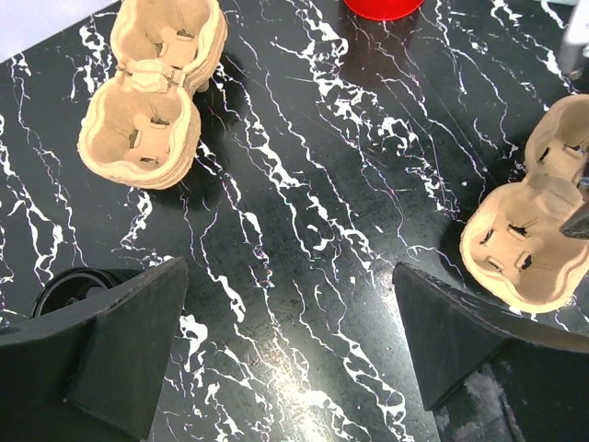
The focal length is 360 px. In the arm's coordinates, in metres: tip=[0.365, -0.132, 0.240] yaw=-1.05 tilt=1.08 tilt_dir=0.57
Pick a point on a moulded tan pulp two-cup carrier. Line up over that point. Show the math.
Moulded tan pulp two-cup carrier: pixel (516, 252)
Spot straight below the gripper: (310, 290)
Offset right in the image ≈ 0.208 m
Offset up in the image ≈ 0.039 m
Image right, in the arm's axes = (cos(yaw), sin(yaw)) = (cos(-1.05), sin(-1.05)) = (0.498, -0.867)
Image up, in the arm's axes = (-sin(yaw), cos(yaw)) = (0.867, 0.498)
Move = offset right * image right + offset up * image up = 0.208 * (0.498, -0.867) + 0.039 * (0.867, 0.498) = (0.137, -0.161) m
Goal = tip + move = (0.365, -0.132) + (0.137, -0.161) = (0.502, -0.293) m
Length of the move = sqrt(0.137^2 + (-0.161)^2) = 0.211 m
Already lined up (within 0.02 m)? 0.211 >= 0.02, so no
